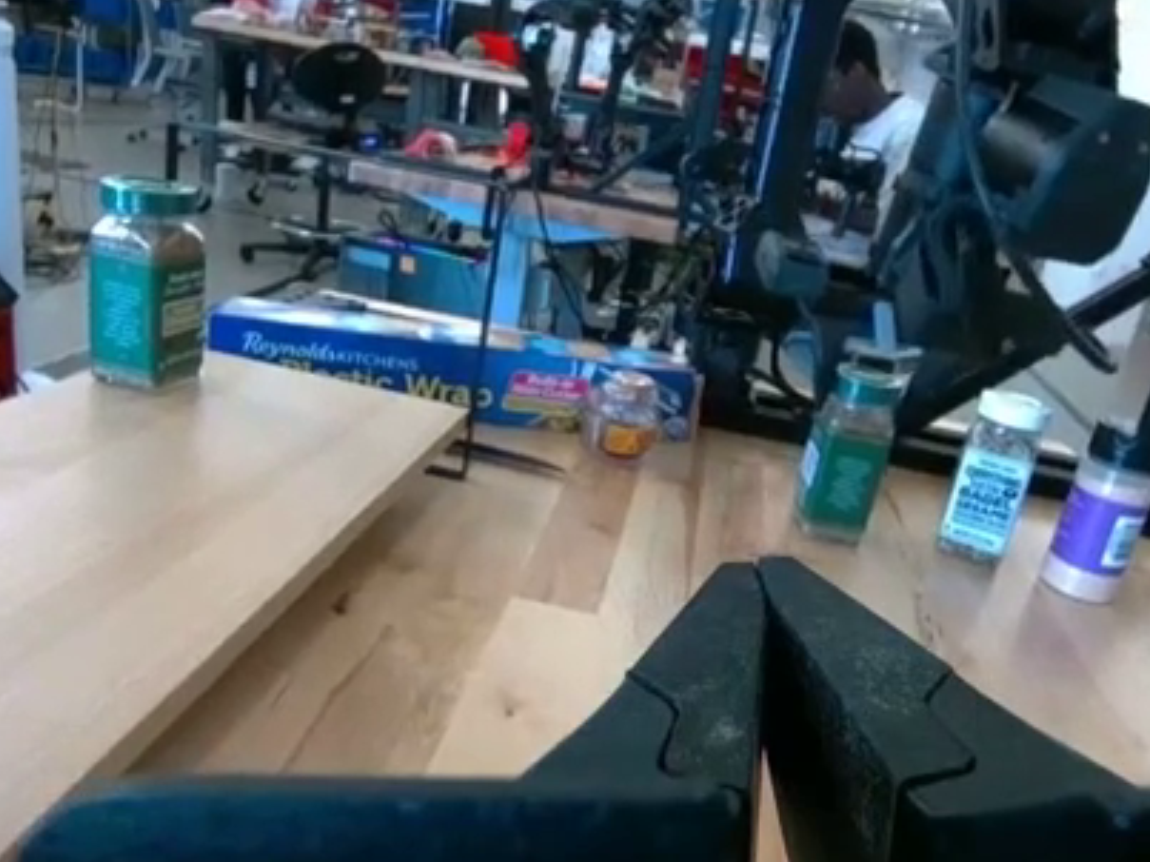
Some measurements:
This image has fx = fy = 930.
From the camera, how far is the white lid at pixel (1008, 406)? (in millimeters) 582 mm
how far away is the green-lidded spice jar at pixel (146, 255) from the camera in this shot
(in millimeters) 463 mm
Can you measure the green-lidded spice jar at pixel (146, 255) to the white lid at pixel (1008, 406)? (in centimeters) 49.8 cm
